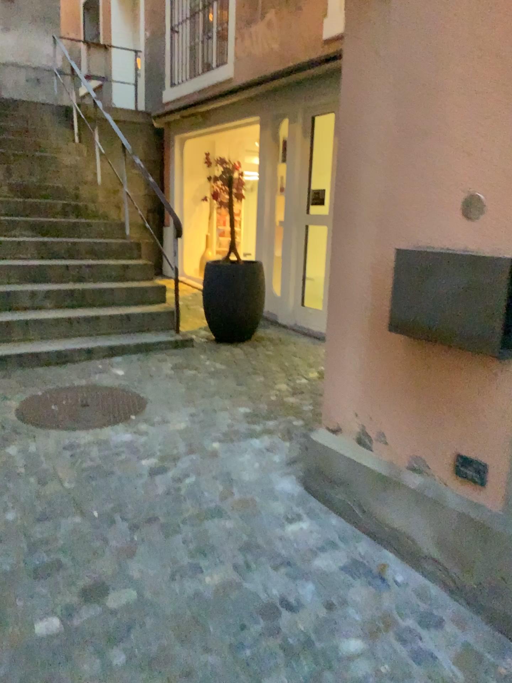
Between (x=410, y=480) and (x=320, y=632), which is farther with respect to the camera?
(x=410, y=480)

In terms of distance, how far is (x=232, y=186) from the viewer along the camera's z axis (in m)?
4.69

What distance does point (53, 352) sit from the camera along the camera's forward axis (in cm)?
416

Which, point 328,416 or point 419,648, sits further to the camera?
point 328,416

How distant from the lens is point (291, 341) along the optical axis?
493 cm

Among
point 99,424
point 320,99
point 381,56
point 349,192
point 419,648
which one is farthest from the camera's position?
point 320,99

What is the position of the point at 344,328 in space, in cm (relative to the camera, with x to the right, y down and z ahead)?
(35, -2, 221)

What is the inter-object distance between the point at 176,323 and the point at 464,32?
3.54 meters

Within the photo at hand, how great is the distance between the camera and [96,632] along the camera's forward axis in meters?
1.65

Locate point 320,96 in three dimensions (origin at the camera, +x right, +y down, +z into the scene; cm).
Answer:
(54, -197, 470)

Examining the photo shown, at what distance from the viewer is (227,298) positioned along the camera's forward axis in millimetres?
4613

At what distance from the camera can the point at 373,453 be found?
216 cm

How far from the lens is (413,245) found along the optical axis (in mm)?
1911

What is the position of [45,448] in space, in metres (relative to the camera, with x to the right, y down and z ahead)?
(-1.03, 0.56, 2.80)

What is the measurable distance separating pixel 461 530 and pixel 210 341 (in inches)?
126

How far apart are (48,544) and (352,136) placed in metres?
1.85

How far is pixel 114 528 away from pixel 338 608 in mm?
883

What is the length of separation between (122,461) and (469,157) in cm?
196

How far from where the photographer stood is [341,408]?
226cm

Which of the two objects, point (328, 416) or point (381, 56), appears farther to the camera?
point (328, 416)

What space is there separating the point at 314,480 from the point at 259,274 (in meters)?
2.60

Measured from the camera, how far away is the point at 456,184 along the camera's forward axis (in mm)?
1756

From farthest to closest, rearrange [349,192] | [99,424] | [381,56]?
[99,424], [349,192], [381,56]
